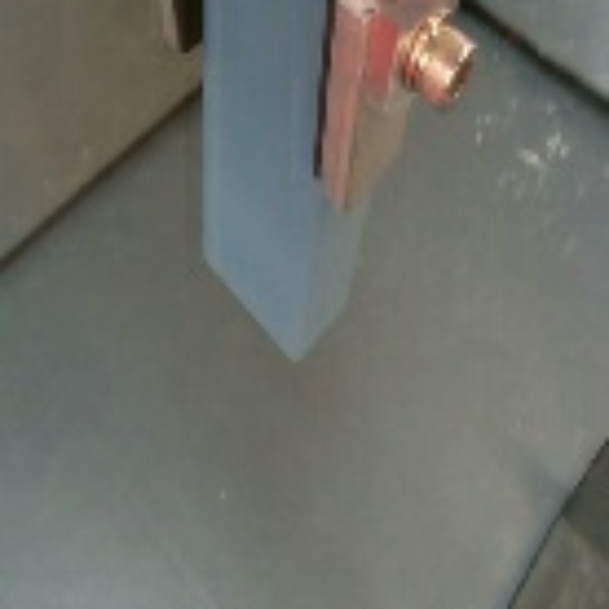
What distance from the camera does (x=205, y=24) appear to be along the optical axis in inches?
5.73

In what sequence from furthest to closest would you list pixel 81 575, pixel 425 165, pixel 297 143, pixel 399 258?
1. pixel 425 165
2. pixel 399 258
3. pixel 81 575
4. pixel 297 143

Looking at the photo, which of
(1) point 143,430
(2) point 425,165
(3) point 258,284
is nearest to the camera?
(3) point 258,284

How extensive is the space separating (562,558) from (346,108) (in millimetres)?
177

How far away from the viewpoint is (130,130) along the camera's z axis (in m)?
0.303

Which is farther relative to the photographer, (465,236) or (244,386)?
(465,236)

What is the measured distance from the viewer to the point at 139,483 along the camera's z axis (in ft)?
0.831

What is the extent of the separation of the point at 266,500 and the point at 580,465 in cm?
11.7

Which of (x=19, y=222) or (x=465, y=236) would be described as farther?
(x=465, y=236)

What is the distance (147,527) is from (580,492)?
0.494 feet

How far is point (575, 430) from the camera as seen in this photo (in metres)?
0.276

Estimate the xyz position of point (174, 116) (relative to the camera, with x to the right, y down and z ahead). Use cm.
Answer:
(-6.2, -6.7, 32.2)

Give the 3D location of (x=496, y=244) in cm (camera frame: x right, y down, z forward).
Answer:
(8.3, -2.0, 30.7)

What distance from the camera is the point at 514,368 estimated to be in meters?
0.284

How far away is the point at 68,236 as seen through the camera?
292 millimetres

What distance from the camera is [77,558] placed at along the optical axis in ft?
0.791

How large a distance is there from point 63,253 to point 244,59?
0.572 ft

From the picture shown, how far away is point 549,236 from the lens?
310 mm

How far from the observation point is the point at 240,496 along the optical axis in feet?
0.836

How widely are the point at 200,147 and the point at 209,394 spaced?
95 millimetres

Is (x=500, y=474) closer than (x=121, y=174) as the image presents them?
Yes

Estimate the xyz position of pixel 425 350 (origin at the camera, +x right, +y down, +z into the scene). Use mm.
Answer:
(48, 13, 284)

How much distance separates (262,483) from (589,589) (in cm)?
11.3
